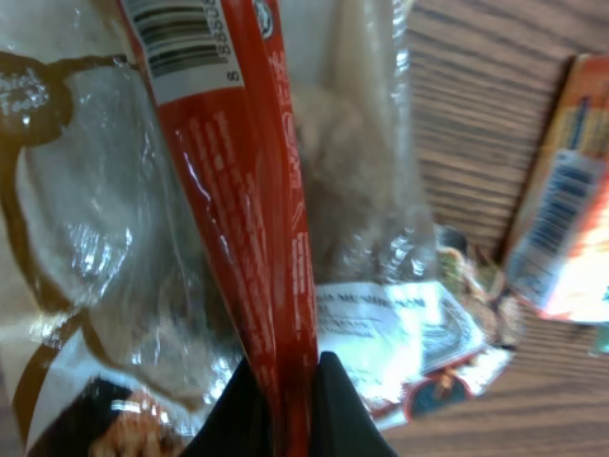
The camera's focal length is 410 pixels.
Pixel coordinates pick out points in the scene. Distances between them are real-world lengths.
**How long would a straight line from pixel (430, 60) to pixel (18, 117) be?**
The Euclidean distance from pixel (430, 60) to pixel (18, 117) measures 0.109 meters.

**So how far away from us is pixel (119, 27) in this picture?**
The depth of pixel (119, 27) is 0.096 meters.

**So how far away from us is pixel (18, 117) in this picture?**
From the lens, pixel (18, 117) is about 0.099 meters away.

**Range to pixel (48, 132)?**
Pixel (48, 132) lies at roughly 0.102 meters from the camera.

